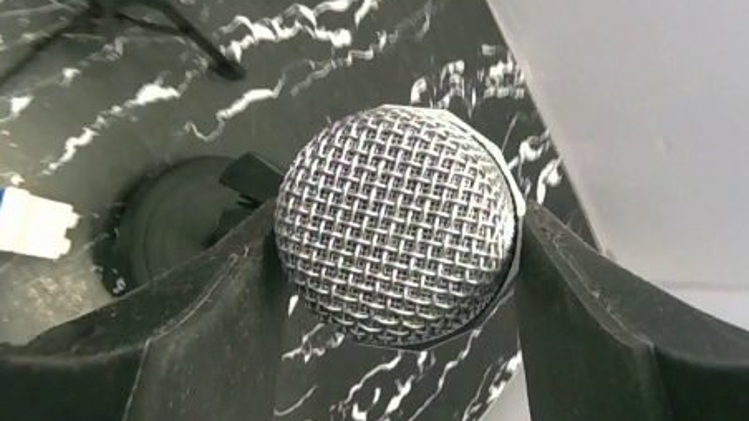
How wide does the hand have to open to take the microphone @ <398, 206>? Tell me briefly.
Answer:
4.9 cm
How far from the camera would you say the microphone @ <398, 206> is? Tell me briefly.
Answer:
Maybe 12.8 cm.
